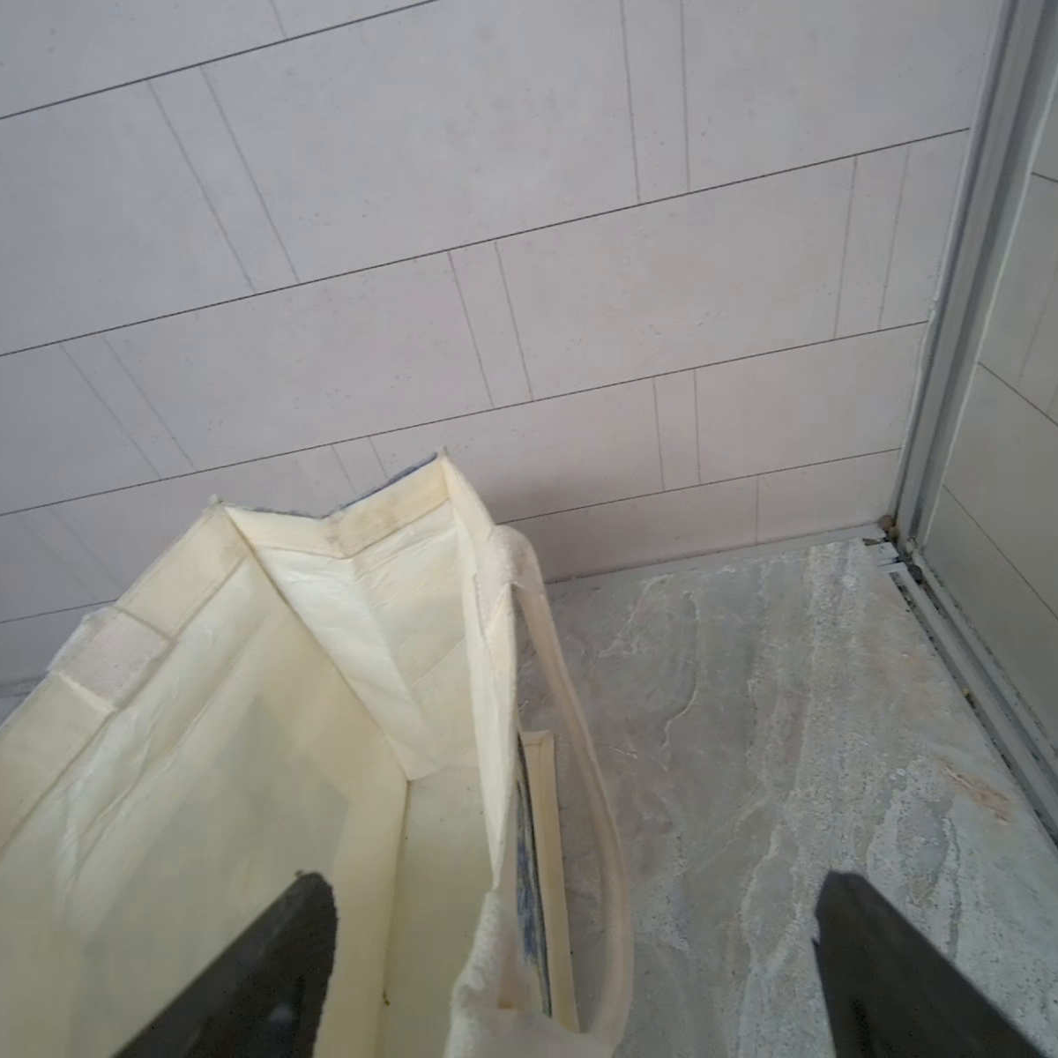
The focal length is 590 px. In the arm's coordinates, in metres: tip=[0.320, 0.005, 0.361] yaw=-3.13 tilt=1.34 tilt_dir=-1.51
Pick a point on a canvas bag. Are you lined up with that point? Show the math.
Canvas bag: at (264, 725)
Going straight down, the gripper lands: below the image
Gap right in the image ≈ -0.224 m
Gap up in the image ≈ 0.171 m
Image right, in the arm's axes = (cos(yaw), sin(yaw)) = (cos(-3.13), sin(-3.13)) = (-1.000, -0.012)
Image up, in the arm's axes = (-sin(yaw), cos(yaw)) = (0.012, -1.000)
Move = gap right · image right + gap up · image up = -0.224 · (-1.000, -0.012) + 0.171 · (0.012, -1.000) = (0.226, -0.168) m
Target = tip + move = (0.320, 0.005) + (0.226, -0.168) = (0.546, -0.163) m
Distance to move = √(0.226² + (-0.168)²) = 0.282 m
Lined up (within 0.02 m)? 0.282 ≥ 0.02, so no
